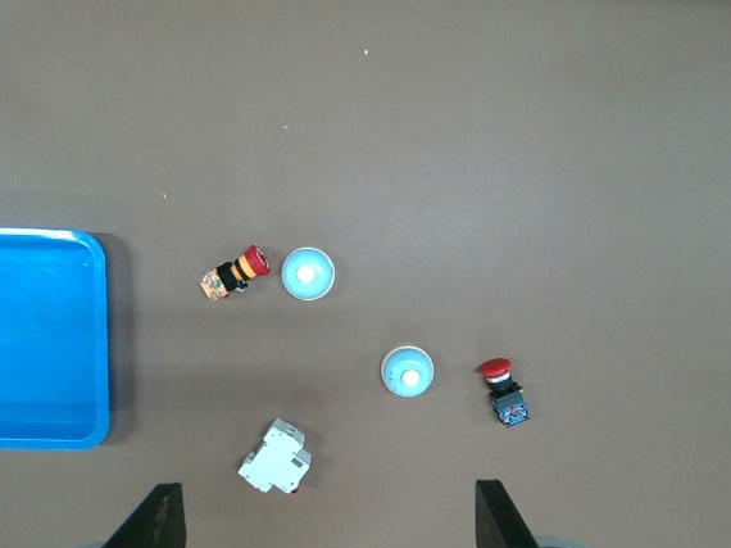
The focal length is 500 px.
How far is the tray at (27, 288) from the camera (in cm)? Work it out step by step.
True span ~ 26.1 cm
Edge pixels: (28, 229), (28, 448)
Span in the image = 448 - 229 = 219 px
Distance = focal length * true span / span in the image = 500 * 26.1 / 219 = 59.6 cm
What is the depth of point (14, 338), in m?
0.604
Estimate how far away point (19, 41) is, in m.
0.570
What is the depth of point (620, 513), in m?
0.653
